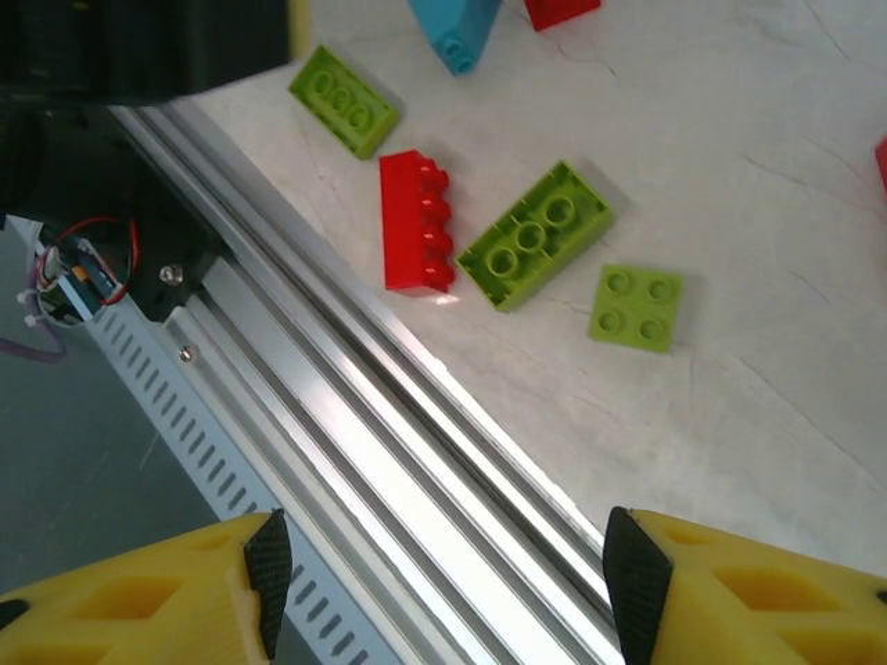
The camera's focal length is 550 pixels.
**Would a small pan to the right move the green square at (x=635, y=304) closer to the edge of the picture?**
No

**If the image were mistakenly rotated a full 360 degrees, which side of centre would the green square land on, left or right?**
Right

